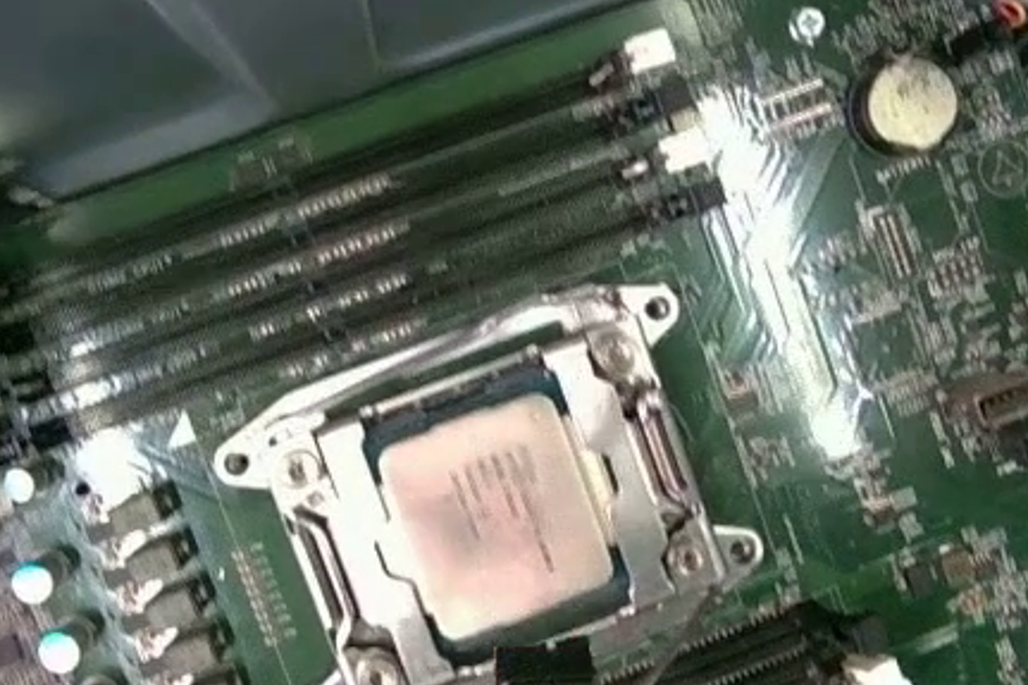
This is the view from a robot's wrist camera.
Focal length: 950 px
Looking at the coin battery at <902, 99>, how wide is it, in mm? 21 mm or so.
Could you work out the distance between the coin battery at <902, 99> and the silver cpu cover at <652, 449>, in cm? approx 9.2 cm
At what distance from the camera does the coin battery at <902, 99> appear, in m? 0.201 m from the camera.
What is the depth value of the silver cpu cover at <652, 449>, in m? Roughly 0.199 m.
